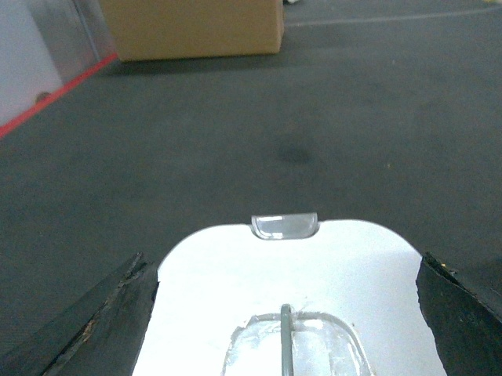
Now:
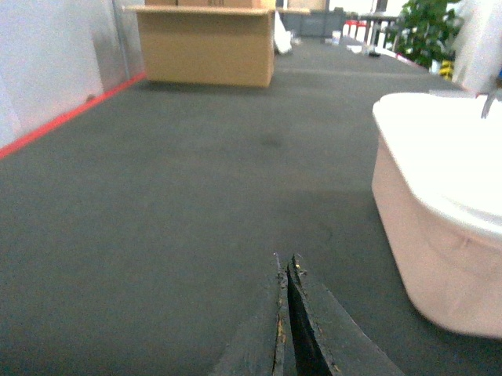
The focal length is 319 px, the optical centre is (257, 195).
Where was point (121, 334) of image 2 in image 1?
out of view
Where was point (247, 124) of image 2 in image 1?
[254, 120]
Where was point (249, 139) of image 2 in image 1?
[258, 148]
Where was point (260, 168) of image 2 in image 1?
[281, 215]
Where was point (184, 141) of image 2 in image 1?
[158, 163]
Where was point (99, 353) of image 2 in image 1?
out of view
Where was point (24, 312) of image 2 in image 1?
out of view
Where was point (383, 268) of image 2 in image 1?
out of view
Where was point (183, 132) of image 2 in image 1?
[158, 145]
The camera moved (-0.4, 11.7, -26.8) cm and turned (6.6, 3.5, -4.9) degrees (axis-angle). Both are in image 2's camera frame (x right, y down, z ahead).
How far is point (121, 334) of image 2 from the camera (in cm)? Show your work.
Same point in image 1: out of view, so can't triangulate
Depth by eye ≈ 31.5 cm
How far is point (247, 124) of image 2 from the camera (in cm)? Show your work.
Same point in image 1: (254, 120)
Lens distortion: small
With the camera's turn undone = (254, 120) rotated by (-6.6, -3.5, 4.9) degrees = (239, 157)
Shift in y = 157 − 124 = 33 px
Pixels from centre = 157 − 195 = -38 px
Depth = (focal length × move down − pixels from centre × move ahead) ÷ shift = (319 × 11.7 − (-38) × (-26.8)) ÷ 33 = (3732.3 − 1018.4) ÷ 33 = 2713.9 ÷ 33 = 82.2 cm
